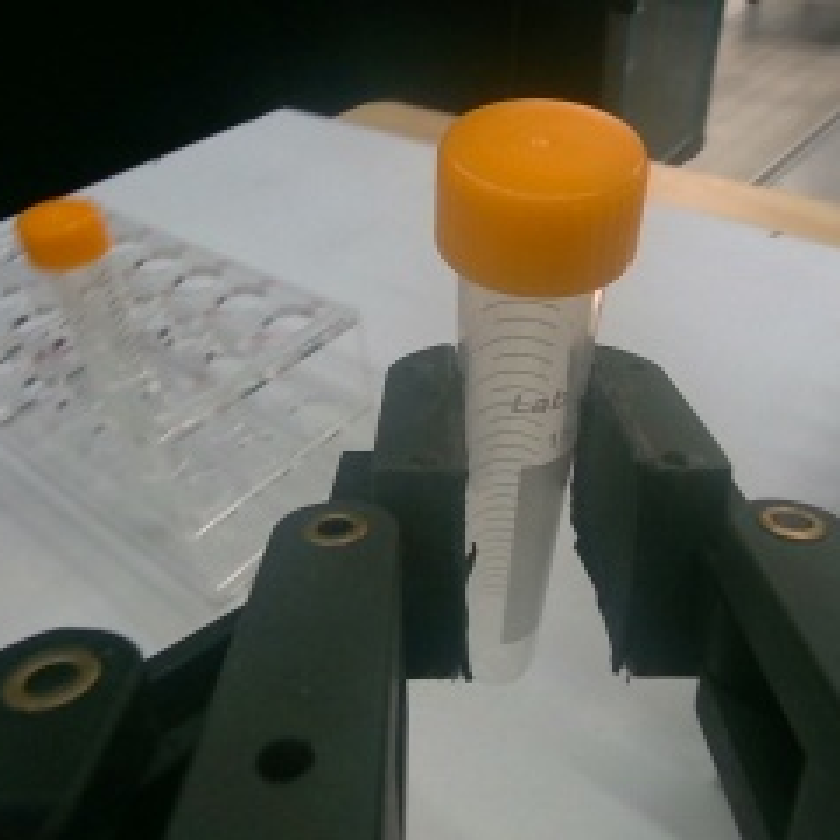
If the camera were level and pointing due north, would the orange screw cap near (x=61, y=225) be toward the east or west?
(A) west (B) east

(A)

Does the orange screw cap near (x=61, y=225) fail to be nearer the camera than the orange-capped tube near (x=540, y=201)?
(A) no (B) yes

(B)

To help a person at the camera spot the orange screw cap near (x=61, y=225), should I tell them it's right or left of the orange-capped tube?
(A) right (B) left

(B)

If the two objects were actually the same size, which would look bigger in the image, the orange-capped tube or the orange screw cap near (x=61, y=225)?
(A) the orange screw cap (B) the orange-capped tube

(B)

